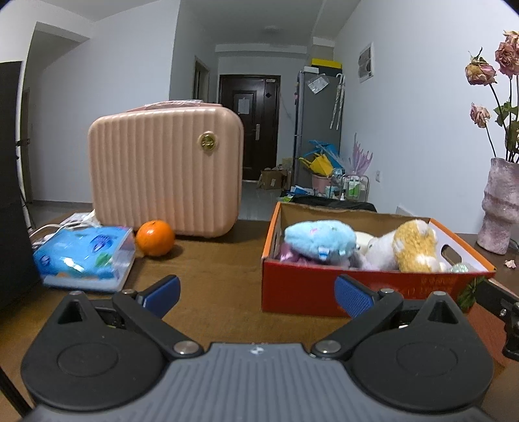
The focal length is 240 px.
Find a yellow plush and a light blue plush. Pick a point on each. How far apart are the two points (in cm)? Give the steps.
Yellow plush: at (415, 241), depth ≈ 25.3 cm
Light blue plush: at (327, 241), depth ≈ 25.7 cm
Gap in the image plane ≈ 11.8 cm
Depth gap = 25.7 - 25.3 = 0.4 cm
Straight-line distance = sqrt(gap in the image plane^2 + depth gap^2) = sqrt(11.8^2 + 0.4^2) = 11.8 cm
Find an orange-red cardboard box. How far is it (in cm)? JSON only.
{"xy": [291, 287], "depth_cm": 24.7}
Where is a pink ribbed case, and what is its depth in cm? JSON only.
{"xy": [154, 167], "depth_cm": 38.7}
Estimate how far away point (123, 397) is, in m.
0.036
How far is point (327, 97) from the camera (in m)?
2.629
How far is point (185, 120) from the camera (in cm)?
36.1
